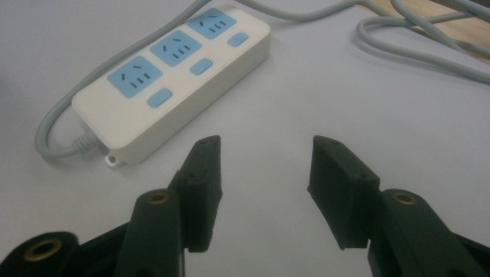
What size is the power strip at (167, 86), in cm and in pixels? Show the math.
Actual size ~ 16.4 cm
Edges: (96, 135), (261, 22)
Size in pixels = sqrt((261 - 96)**2 + (135 - 22)**2) = 200 px
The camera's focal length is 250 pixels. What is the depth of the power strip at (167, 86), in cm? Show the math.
Depth = focal length * actual size / size in pixels = 250 * 16.4 / 200 = 20.5 cm
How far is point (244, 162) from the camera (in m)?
0.191
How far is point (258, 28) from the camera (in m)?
0.221
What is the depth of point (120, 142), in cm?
17.1
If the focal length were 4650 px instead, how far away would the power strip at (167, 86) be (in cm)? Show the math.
Depth = focal length * actual size / size in pixels = 4650 * 16.4 / 200 = 381.3 cm
